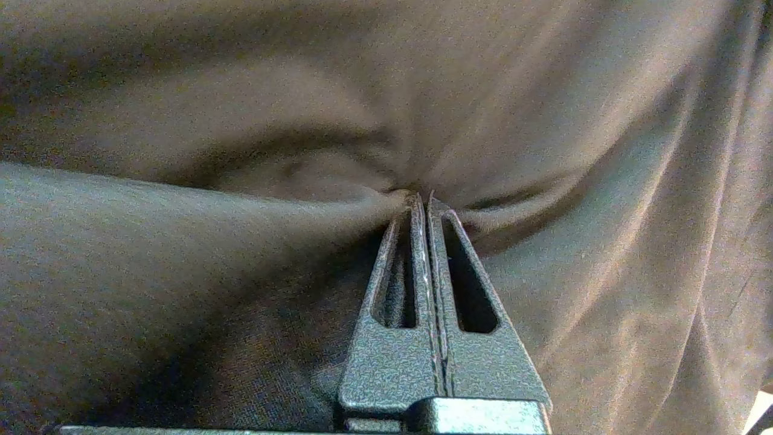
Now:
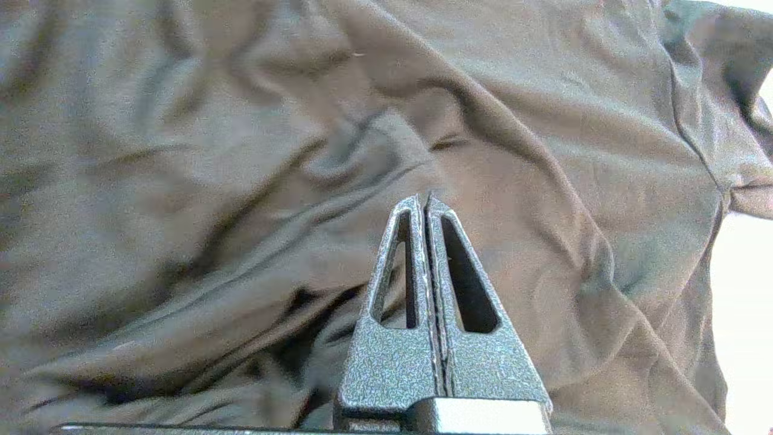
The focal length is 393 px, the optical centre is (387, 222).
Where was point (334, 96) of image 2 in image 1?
out of view
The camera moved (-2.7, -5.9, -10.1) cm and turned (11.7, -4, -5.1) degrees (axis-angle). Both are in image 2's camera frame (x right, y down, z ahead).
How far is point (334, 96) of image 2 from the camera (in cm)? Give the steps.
Match in image 1: out of view, so can't triangulate
Depth ~ 18.9 cm
